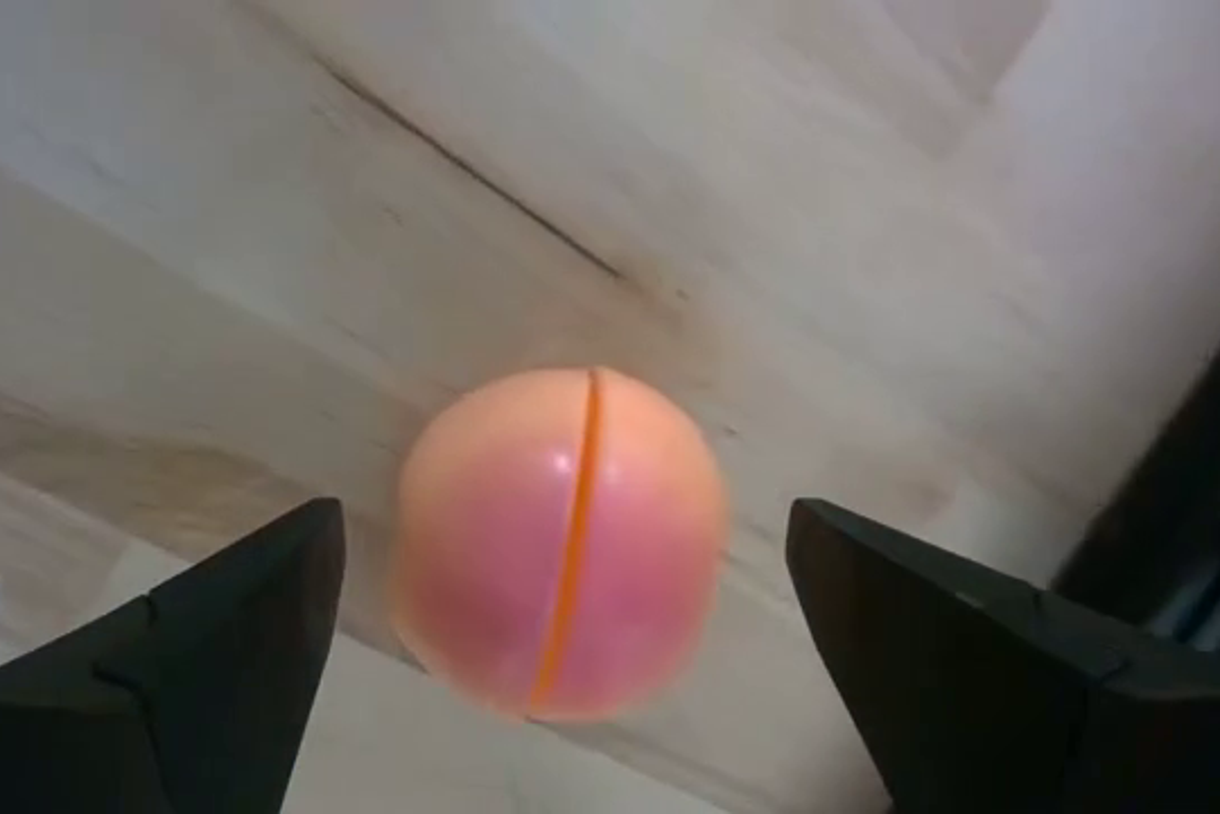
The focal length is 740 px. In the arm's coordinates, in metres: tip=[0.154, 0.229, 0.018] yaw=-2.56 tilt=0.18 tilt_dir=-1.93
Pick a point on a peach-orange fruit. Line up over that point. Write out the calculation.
Peach-orange fruit: pixel (561, 543)
Spot straight below the gripper: (589, 528)
Offset right in the image ≈ -0.005 m
Offset up in the image ≈ 0.001 m
Image right, in the arm's axes = (cos(yaw), sin(yaw)) = (cos(-2.56), sin(-2.56)) = (-0.836, -0.549)
Image up, in the arm's axes = (-sin(yaw), cos(yaw)) = (0.549, -0.836)
Move = offset right × image right + offset up × image up = -0.005 × (-0.836, -0.549) + 0.001 × (0.549, -0.836) = (0.005, 0.002) m
Goal = tip + move = (0.154, 0.229) + (0.005, 0.002) = (0.159, 0.231) m
Distance to move = √(0.005² + 0.002²) = 0.005 m
Already lined up (within 0.02 m)? 0.005 < 0.02, so yes
